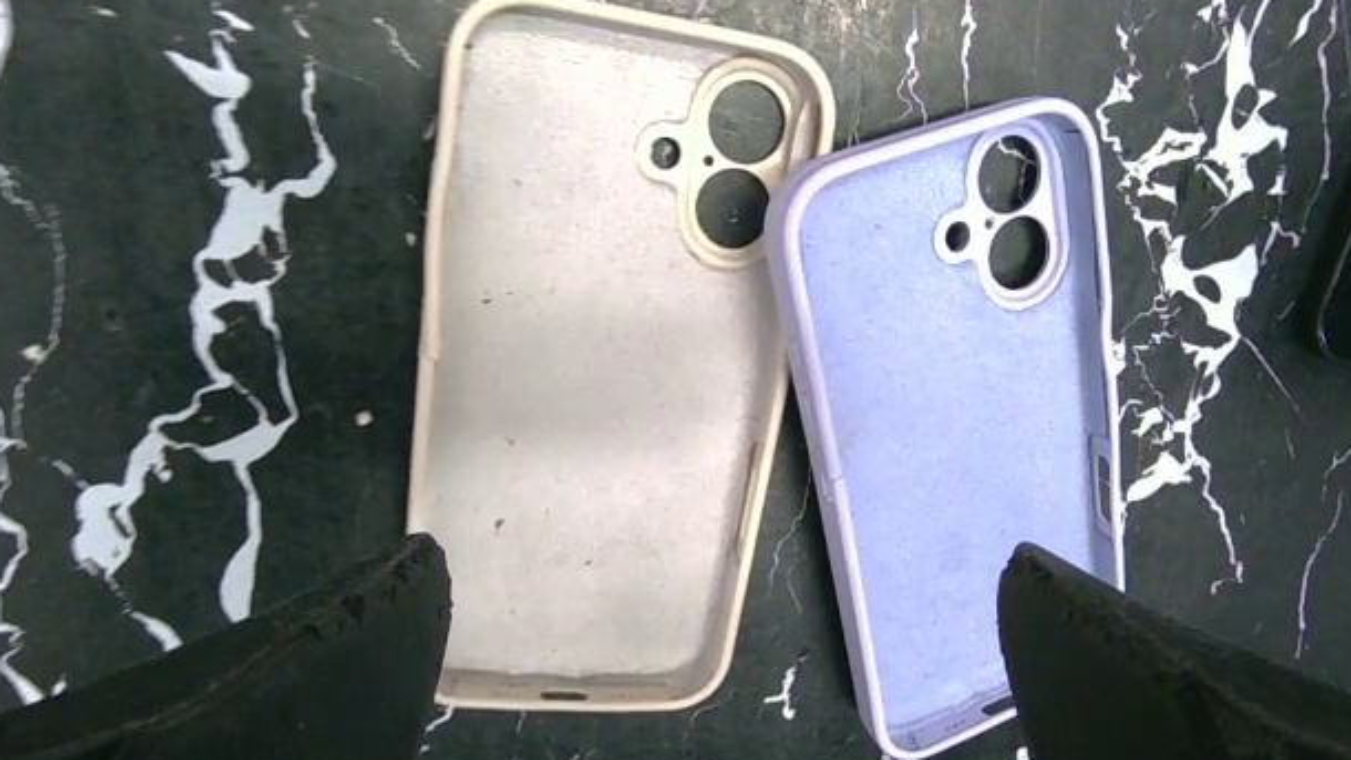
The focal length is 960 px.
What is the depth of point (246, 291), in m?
0.188
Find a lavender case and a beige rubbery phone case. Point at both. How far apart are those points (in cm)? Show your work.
Lavender case: at (951, 375), depth ≈ 21.5 cm
Beige rubbery phone case: at (599, 402), depth ≈ 20.7 cm
Offset in the image plane ≈ 7.8 cm
Depth offset = 21.5 - 20.7 = 0.8 cm
Total distance = √(offset in the image plane² + depth offset²) = √(7.8² + 0.8²) = 7.8 cm
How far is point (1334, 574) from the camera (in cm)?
27.7
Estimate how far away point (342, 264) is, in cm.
19.0
